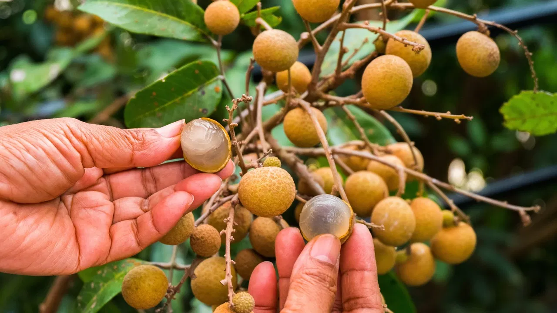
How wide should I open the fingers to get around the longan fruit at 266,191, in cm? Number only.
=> 2.3
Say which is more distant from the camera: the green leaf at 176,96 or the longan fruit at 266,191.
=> green leaf
